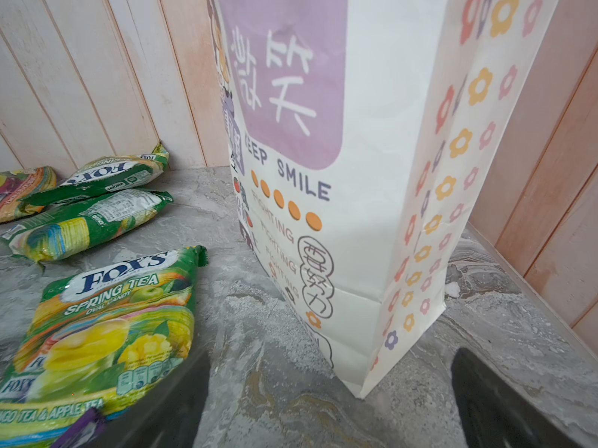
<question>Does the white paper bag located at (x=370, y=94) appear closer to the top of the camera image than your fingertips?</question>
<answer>Yes.</answer>
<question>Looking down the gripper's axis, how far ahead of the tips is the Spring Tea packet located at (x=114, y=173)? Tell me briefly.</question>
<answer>25.9 centimeters in the pointing direction.</answer>
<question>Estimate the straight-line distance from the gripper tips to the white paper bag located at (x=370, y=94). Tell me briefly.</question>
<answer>Estimated at 9.0 centimeters.</answer>
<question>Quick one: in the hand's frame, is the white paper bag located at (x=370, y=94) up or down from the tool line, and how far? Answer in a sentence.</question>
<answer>The up/down offset of the white paper bag located at (x=370, y=94) from the tool axis, in the gripper frame, is 8.5 centimeters up.</answer>
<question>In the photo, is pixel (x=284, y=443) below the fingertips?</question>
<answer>Yes.</answer>
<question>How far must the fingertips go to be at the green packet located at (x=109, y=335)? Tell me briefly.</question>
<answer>Around 18.2 centimeters to the green packet located at (x=109, y=335).</answer>
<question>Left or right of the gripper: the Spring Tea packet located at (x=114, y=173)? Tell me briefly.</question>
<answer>Left.</answer>
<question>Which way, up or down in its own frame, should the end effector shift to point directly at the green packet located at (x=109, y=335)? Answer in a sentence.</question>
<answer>To aim directly at the green packet located at (x=109, y=335), the end effector must shift, in its own frame, down.</answer>
